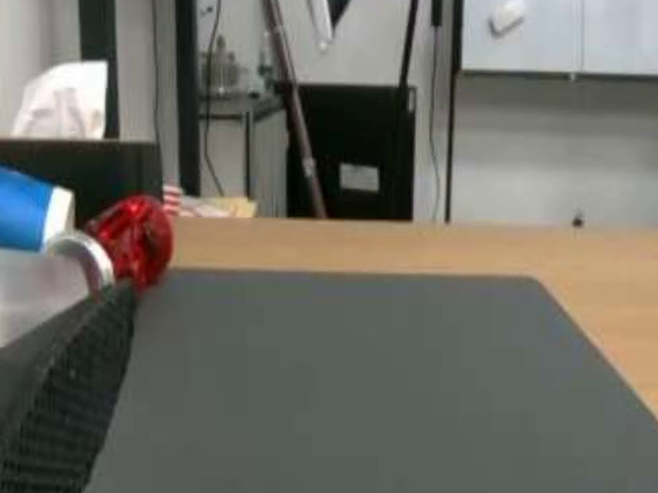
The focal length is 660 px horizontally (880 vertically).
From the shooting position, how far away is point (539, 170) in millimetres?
2946

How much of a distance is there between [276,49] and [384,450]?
255.0 cm

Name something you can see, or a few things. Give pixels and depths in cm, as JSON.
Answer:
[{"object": "dark grey mat", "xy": [372, 446], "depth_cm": 33.3}]

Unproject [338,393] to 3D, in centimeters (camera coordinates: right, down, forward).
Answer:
(0.6, 6.6, 39.1)

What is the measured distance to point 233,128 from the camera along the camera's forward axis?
73.91 inches

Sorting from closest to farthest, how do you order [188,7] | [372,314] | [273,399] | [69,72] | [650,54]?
[273,399], [372,314], [69,72], [188,7], [650,54]

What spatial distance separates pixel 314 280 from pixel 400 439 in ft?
0.918

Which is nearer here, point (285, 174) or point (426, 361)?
point (426, 361)

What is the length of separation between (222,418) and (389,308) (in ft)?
0.693

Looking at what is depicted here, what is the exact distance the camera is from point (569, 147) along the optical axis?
2925 millimetres

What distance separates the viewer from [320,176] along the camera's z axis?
2916 mm

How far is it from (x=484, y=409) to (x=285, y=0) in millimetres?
2586

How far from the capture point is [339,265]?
0.660 meters

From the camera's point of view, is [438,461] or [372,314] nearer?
[438,461]

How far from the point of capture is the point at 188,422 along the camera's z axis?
0.354 m

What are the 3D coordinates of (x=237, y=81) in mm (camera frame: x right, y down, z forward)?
(-272, -367, 1987)

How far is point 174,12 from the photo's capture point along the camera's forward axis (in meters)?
1.555

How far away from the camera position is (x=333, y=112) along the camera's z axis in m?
2.849
